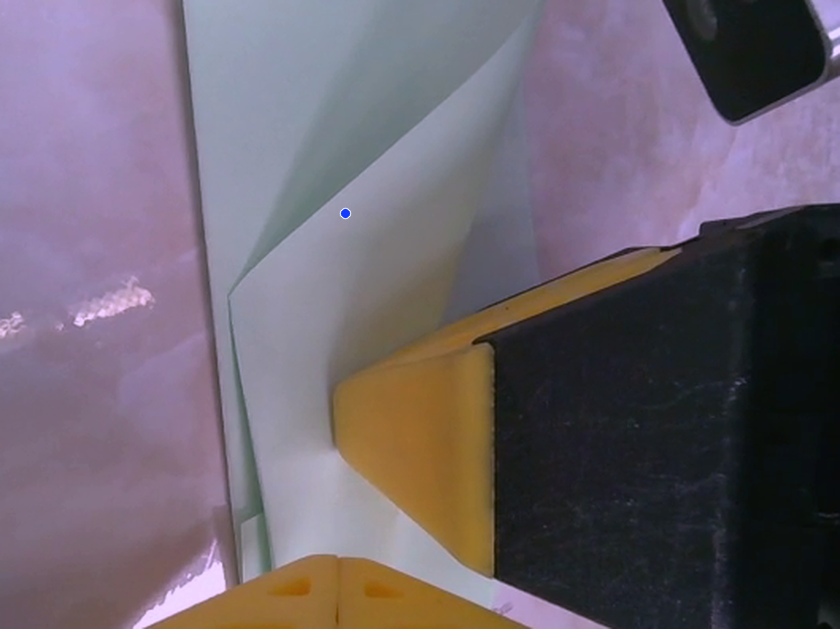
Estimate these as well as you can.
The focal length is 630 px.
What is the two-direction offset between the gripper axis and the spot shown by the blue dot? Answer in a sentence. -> You'd go 0.0 inches to the right and 1.8 inches up.
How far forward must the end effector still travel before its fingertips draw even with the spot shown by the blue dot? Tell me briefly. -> 2.0 inches or so.
